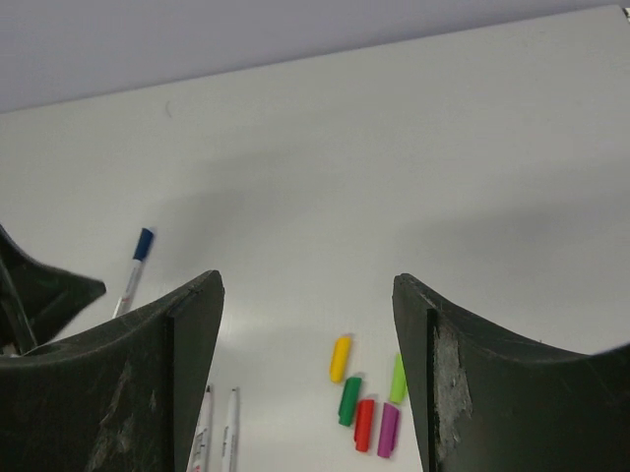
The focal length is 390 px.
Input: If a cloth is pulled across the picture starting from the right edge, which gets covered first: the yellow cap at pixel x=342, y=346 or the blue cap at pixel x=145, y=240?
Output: the yellow cap
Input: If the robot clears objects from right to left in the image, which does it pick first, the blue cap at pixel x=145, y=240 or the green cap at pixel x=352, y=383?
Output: the green cap
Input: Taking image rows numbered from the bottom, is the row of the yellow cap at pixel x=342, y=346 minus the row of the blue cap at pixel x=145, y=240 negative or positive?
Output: negative
